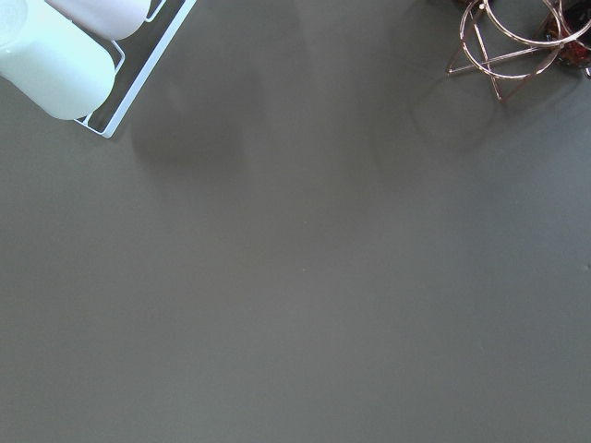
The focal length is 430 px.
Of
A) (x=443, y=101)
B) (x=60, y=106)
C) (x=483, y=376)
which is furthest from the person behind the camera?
(x=443, y=101)

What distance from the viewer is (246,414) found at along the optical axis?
416 mm

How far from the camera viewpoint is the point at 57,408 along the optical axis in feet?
1.415

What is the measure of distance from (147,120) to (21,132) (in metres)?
0.142

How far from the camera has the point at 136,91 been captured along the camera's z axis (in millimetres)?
459

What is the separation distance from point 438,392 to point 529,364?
89mm

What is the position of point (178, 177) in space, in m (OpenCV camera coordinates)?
(-0.122, -0.048, 0.446)

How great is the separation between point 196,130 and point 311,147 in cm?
12.3

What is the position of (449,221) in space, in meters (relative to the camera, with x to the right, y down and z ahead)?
(0.149, -0.002, 0.419)

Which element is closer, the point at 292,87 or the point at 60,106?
the point at 60,106

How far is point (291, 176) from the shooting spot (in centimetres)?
43.6

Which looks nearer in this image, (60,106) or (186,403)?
(60,106)

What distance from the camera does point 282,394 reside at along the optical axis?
0.415 metres

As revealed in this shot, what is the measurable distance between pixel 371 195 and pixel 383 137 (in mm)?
61

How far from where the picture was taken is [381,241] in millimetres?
422

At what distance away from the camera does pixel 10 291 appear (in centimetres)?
44.9

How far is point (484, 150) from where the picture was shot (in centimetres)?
42.3

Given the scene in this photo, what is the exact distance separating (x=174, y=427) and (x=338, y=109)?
0.357m

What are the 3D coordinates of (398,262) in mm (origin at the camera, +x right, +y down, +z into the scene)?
(100, 38, 419)

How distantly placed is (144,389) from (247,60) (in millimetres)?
353

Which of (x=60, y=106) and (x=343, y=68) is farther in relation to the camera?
(x=343, y=68)

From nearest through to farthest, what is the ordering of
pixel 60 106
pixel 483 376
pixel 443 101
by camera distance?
pixel 60 106, pixel 483 376, pixel 443 101

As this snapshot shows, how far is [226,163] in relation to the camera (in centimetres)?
44.4
